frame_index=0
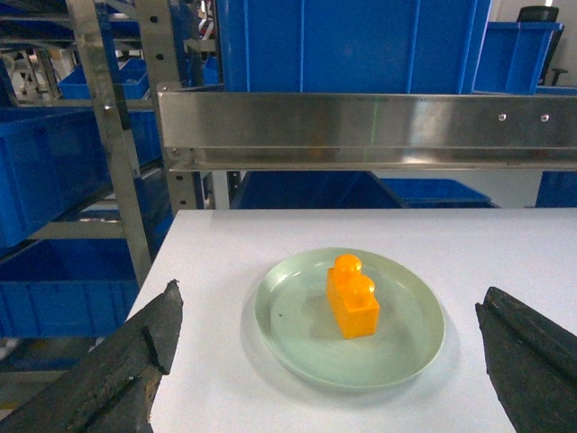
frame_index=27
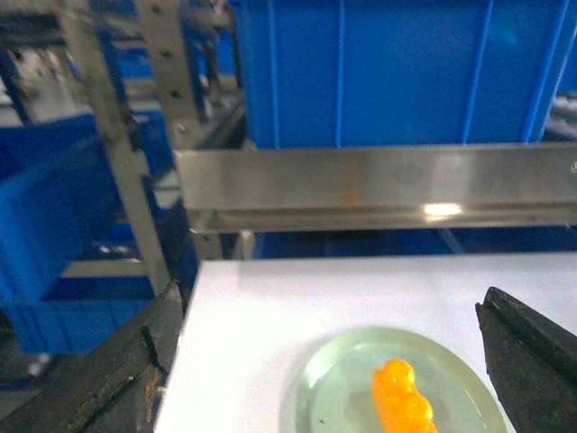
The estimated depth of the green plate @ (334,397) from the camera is 347 mm.
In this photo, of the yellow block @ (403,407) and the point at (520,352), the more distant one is the yellow block @ (403,407).
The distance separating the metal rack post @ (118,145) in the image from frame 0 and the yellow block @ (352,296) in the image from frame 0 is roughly 460 mm.
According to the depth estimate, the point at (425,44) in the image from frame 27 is 349 mm from the camera.
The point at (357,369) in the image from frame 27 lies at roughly 370 mm from the camera.
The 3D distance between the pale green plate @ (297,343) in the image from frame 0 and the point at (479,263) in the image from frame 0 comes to 262 mm.
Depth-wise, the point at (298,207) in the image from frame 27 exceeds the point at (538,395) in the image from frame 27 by 361 mm.
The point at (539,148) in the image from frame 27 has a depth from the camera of 389 mm.
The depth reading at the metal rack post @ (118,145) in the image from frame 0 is 583 mm.
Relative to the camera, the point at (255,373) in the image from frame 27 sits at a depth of 374 mm.
